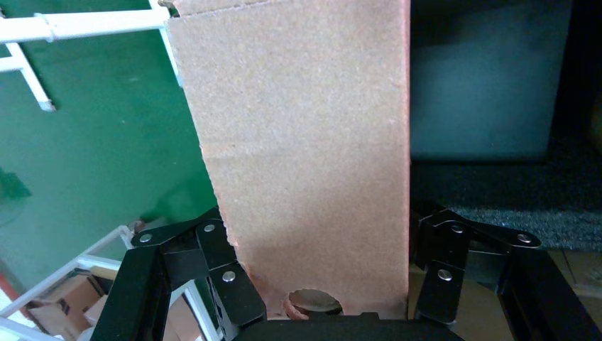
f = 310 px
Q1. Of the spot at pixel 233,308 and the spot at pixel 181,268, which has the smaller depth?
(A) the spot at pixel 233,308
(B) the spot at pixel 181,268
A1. (A)

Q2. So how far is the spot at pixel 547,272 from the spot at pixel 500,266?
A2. 0.6 inches.

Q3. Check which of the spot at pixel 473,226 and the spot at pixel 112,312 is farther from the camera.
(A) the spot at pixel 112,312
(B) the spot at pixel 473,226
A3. (B)

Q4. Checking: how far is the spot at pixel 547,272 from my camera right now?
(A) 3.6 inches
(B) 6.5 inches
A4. (A)

